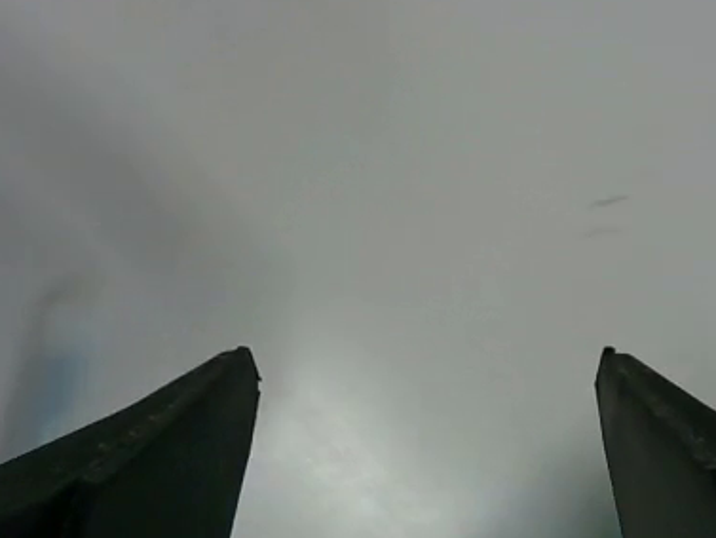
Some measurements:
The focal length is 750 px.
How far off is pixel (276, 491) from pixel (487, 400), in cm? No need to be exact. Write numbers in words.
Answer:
ten centimetres
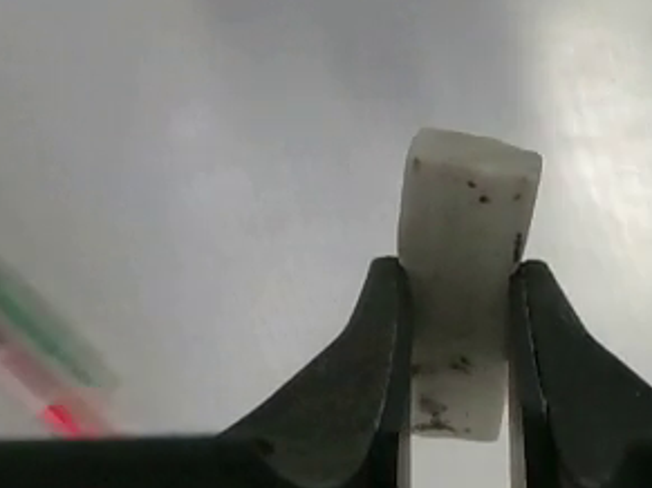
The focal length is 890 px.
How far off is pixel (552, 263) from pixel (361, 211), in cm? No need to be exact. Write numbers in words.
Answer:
six centimetres
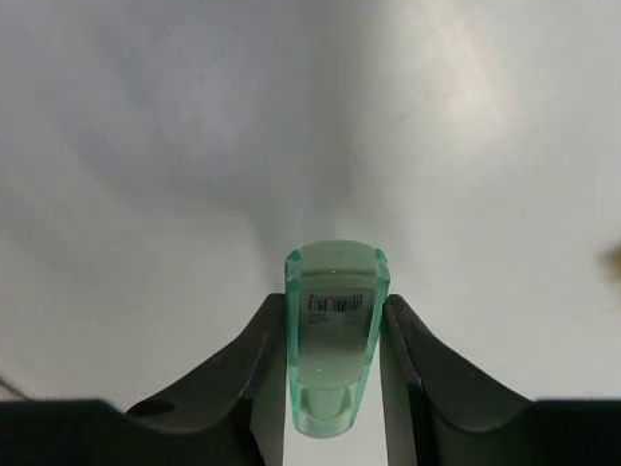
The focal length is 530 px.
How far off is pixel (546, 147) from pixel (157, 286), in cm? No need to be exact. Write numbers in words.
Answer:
fourteen centimetres
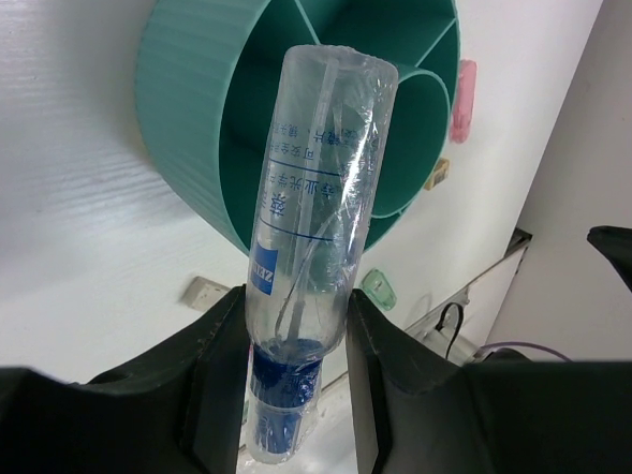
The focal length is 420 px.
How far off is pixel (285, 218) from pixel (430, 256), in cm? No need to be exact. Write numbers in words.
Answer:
forty-five centimetres
